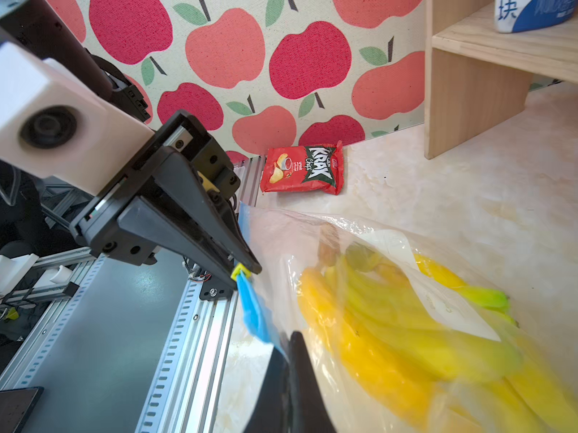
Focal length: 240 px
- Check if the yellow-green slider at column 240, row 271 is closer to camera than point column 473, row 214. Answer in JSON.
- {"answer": true}
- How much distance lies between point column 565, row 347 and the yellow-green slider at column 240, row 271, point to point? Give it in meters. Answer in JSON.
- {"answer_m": 0.361}
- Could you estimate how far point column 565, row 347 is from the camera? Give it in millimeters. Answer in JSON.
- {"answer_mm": 264}
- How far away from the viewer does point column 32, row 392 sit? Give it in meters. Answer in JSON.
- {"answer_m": 0.478}
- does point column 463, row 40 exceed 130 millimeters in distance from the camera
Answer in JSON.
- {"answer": true}
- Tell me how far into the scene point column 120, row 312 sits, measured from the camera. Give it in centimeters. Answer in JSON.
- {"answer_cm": 54.0}
